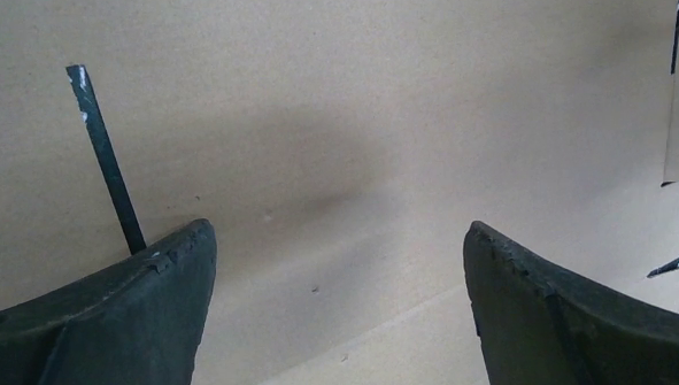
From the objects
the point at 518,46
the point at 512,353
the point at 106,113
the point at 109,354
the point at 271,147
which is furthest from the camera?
the point at 518,46

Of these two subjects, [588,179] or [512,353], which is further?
[588,179]

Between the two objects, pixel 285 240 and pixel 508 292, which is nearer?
pixel 508 292

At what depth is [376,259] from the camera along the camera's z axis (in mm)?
187

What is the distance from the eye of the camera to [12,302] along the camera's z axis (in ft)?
0.43

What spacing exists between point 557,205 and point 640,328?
0.17 meters

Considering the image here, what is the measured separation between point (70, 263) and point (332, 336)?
95mm

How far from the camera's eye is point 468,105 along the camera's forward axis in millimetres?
186

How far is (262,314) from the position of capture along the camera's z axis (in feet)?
0.56

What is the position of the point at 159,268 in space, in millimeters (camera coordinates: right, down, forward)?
(-38, 16, 106)

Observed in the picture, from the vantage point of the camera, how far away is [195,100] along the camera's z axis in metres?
0.14

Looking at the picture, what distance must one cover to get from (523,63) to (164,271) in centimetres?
15.4

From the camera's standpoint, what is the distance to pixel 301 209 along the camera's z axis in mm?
165

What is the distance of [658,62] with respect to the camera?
0.768 feet

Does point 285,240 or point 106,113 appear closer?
point 106,113

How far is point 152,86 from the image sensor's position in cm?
13.2

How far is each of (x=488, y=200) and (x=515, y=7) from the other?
7.7 cm

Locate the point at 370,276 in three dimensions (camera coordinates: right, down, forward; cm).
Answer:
(1.2, 3.1, 18.9)

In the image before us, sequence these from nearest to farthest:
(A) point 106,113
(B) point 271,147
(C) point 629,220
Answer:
(A) point 106,113, (B) point 271,147, (C) point 629,220

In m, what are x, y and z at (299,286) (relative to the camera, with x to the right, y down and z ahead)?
(-0.014, 0.033, 0.175)

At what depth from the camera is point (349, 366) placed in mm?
198

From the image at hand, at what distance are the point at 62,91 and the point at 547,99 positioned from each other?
17.7 centimetres

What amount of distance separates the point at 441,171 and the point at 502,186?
0.117 feet
